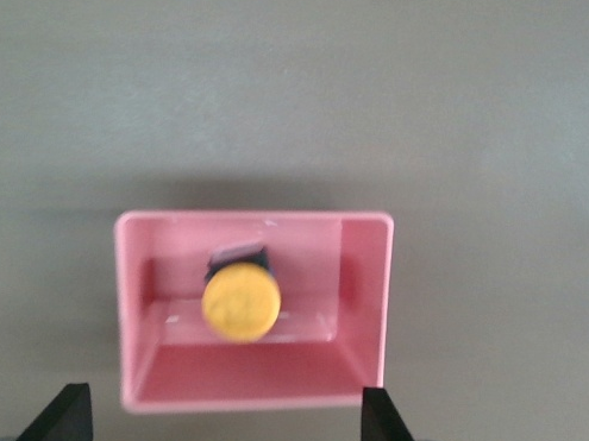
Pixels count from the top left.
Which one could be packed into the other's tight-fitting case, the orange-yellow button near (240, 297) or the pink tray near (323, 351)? the orange-yellow button
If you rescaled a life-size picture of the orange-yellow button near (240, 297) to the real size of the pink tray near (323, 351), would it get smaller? no
